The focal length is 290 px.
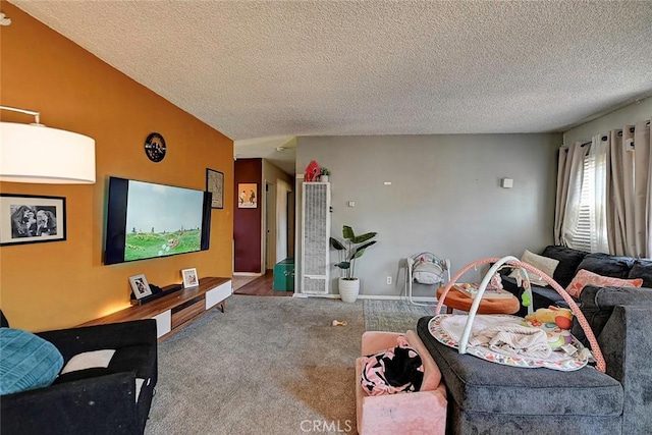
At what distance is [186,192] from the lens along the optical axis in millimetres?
3102

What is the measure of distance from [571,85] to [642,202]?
1334 millimetres

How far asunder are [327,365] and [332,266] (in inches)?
83.3

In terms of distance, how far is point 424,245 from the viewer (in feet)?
14.3

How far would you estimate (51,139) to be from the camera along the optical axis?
1399 mm

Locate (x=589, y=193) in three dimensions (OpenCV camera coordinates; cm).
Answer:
(318, -29, 354)

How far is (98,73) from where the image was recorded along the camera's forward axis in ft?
7.32

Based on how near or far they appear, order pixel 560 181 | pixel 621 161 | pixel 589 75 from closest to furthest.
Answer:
pixel 589 75 < pixel 621 161 < pixel 560 181

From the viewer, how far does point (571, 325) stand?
1652mm

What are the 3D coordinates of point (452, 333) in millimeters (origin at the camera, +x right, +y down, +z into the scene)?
(726, 665, 1677)

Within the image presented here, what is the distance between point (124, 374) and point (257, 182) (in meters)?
4.97

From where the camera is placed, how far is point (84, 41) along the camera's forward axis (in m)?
2.01

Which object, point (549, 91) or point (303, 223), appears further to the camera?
point (303, 223)

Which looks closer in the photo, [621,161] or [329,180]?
[621,161]

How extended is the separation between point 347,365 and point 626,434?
5.20 ft

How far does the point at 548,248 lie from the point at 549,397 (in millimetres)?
3373

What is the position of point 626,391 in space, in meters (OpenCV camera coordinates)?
(1.34, 0.78, 1.31)

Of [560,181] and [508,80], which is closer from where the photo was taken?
[508,80]

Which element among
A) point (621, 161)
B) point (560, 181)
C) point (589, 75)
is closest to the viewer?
point (589, 75)

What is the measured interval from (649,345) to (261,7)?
8.37ft

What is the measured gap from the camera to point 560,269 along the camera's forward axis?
3369mm

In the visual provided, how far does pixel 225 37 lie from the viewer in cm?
193

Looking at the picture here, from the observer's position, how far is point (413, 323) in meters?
3.37
